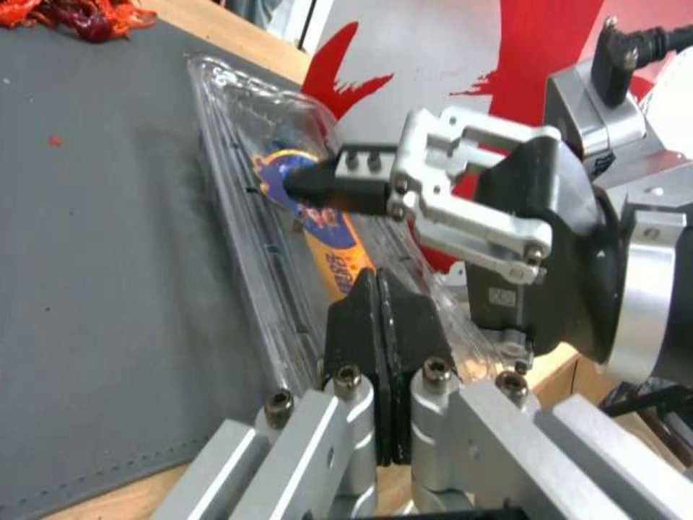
Prompt: Could you figure out which of the spot at <100, 196> and the spot at <95, 386> is farther away?
Response: the spot at <100, 196>

Prompt: Could you figure out which of the spot at <580, 215> and the spot at <66, 129> is farther away?
Response: the spot at <66, 129>

Prompt: Could you figure out which of the spot at <116, 237> and the spot at <177, 23> is farther away?
Response: the spot at <177, 23>

Prompt: What's the camera depth reading for the spot at <172, 410> (inches)?
Response: 4.4 inches

Prompt: how far away is the spot at <100, 196> from the spot at <95, 386>
(in inches)
Response: 3.1 inches

Prompt: Checking: how far is the spot at <172, 410> from the spot at <66, 129> (inches)?
Response: 5.2 inches

Prompt: Straight-line distance, the spot at <116, 237> to the spot at <580, 215> (inches)?
Response: 6.8 inches

